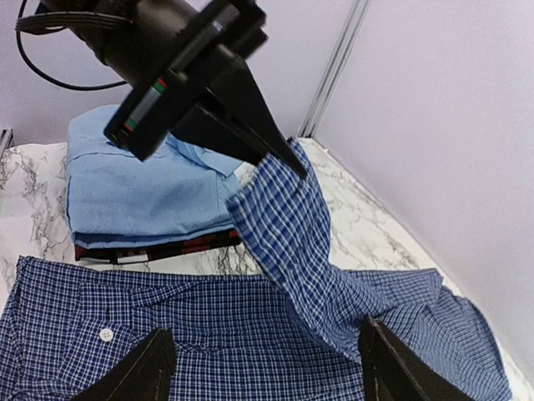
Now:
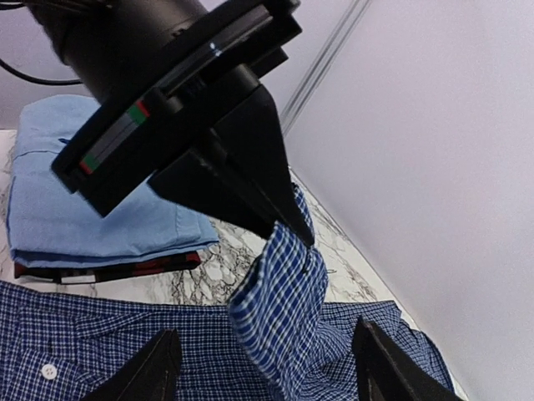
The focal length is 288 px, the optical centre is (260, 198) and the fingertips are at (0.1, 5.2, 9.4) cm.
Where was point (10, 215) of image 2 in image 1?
[69, 206]
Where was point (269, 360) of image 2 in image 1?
[271, 261]
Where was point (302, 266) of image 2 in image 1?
[295, 188]
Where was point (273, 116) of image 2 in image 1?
[248, 76]
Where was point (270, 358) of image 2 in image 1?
[272, 259]
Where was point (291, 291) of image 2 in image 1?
[287, 207]
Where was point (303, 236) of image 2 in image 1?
[294, 167]
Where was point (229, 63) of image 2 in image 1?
[213, 44]
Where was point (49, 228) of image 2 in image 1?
[104, 212]
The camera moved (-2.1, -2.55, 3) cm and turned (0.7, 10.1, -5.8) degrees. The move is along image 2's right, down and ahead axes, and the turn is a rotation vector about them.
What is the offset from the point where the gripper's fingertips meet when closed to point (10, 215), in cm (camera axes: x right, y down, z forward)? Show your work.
Same point in image 1: (69, 206)
Lens distortion: too large to triangulate
Estimated depth ≈ 18.3 cm
Right of the camera ≈ -21.6 cm
Down from the camera ≈ 1.4 cm
From the fingertips = (right, down, depth) − fingertips = (-21.6, 1.4, 18.3) − (0.1, 5.2, 9.4) = (-21.7, -3.8, 8.9) cm
Between the fingers? no
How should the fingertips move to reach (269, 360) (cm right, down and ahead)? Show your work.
Same point in image 1: (271, 261)
Lens distortion: too large to triangulate
Estimated depth ≈ 8.9 cm
Right of the camera ≈ 0.3 cm
Down from the camera ≈ 5.6 cm
From the fingertips = (right, down, depth) − fingertips = (0.3, 5.6, 8.9) − (0.1, 5.2, 9.4) = (0.2, 0.4, -0.5) cm
Between the fingers? yes
